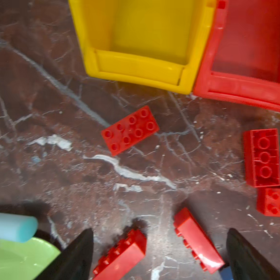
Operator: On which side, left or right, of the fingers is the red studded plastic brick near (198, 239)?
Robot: Right
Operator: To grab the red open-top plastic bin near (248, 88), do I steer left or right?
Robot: Right
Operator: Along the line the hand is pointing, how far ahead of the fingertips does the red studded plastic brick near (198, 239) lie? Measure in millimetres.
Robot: 58 mm
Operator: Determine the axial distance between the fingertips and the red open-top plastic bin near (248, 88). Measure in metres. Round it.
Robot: 0.12 m
